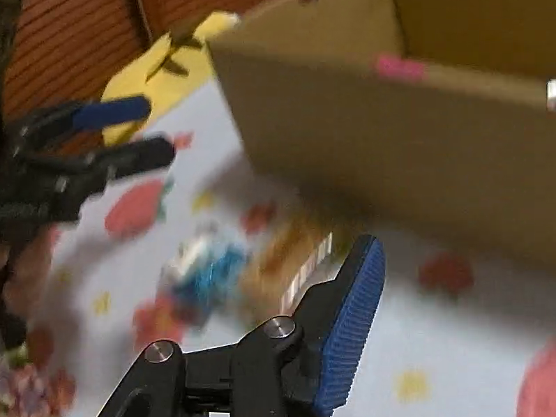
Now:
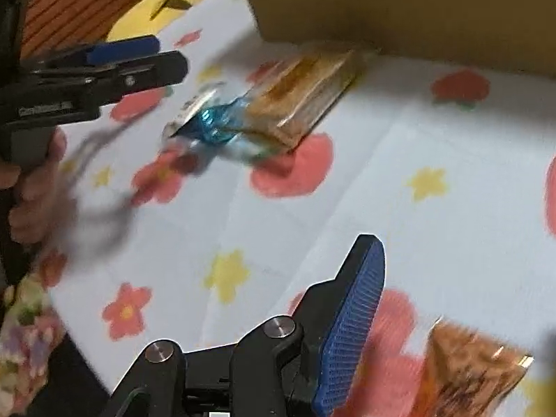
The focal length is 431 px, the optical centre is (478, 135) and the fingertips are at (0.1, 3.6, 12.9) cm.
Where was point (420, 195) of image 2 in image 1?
[405, 399]
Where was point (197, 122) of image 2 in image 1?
[194, 285]
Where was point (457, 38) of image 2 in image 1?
[448, 217]
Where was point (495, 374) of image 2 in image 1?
out of view
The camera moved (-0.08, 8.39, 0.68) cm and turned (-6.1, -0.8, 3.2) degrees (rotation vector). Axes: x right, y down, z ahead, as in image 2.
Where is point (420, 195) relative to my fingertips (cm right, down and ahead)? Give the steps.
In image 1: (405, 399)
Lens distortion: too large to triangulate
Depth ~ 18.9 cm
Right of the camera = (x - centre x) * depth / focal length = (420 - 478) * 18.9 / 431 = -2.5 cm
Down from the camera = (y - centre y) * depth / focal length = (195 - 135) * 18.9 / 431 = 2.6 cm
From the fingertips = (right, down, depth) - fingertips = (-2.5, 2.6, 18.9) - (0.1, 3.6, 12.9) = (-2.6, -1.0, 6.0) cm
If I closed now, would that point be between the fingertips? no
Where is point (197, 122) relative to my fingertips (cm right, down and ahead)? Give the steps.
In image 1: (194, 285)
Lens distortion: too large to triangulate
Depth ~ 21.4 cm
Right of the camera ~ -16.6 cm
Down from the camera ~ -0.8 cm
From the fingertips = (right, down, depth) - fingertips = (-16.6, -0.8, 21.4) - (0.1, 3.6, 12.9) = (-16.7, -4.4, 8.5) cm
If I closed now, would that point be between the fingertips? no
